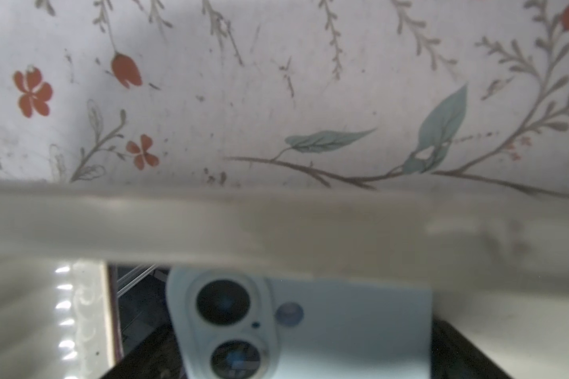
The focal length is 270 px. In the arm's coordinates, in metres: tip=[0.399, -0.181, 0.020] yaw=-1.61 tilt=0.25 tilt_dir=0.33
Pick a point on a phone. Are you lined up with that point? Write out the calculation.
Phone: at (296, 350)
Where the gripper would land: (300, 335)
Gap right in the image ≈ 0.001 m
Gap up in the image ≈ 0.009 m (measured parallel to the ground, though from here the point appears below the landing spot)
Image right, in the arm's axes = (cos(yaw), sin(yaw)) = (cos(-1.61), sin(-1.61)) = (-0.039, -0.999)
Image up, in the arm's axes = (-sin(yaw), cos(yaw)) = (0.999, -0.039)
Move = gap right × image right + gap up × image up = 0.001 × (-0.039, -0.999) + 0.009 × (0.999, -0.039) = (0.009, -0.001) m
Goal = tip + move = (0.399, -0.181) + (0.009, -0.001) = (0.408, -0.182) m
Distance to move = √(0.009² + (-0.001)²) = 0.009 m
Lined up (within 0.02 m)? 0.009 < 0.02, so yes
